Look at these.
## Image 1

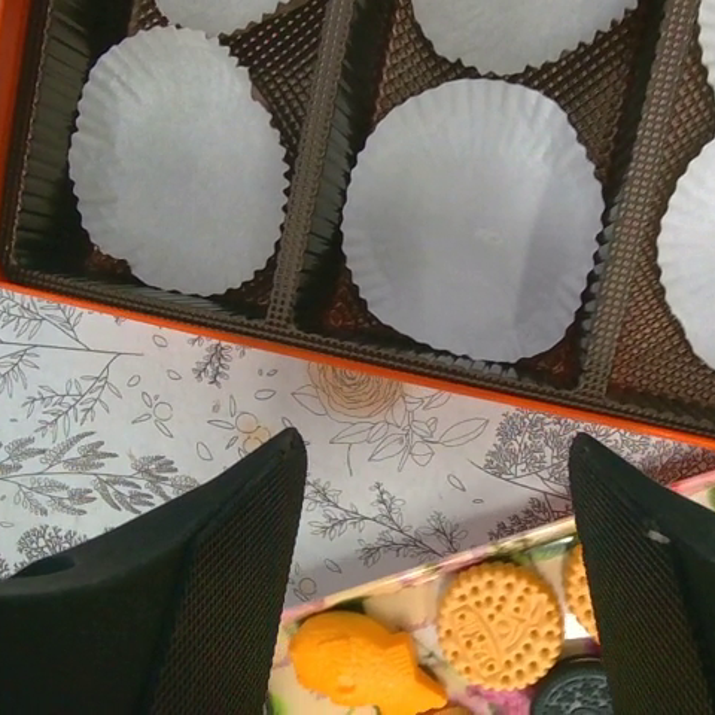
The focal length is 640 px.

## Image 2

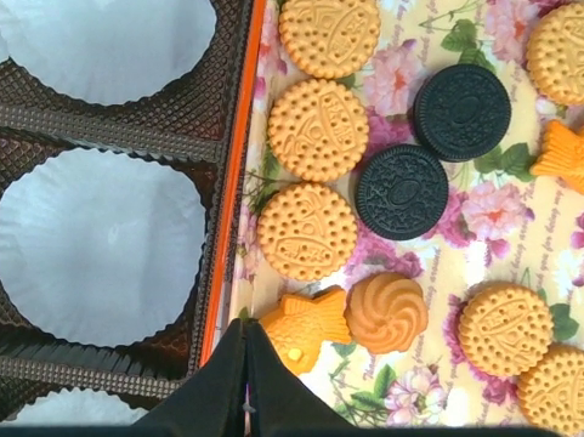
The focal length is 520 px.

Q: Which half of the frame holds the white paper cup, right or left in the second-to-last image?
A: Right
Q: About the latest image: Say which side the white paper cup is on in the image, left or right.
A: Left
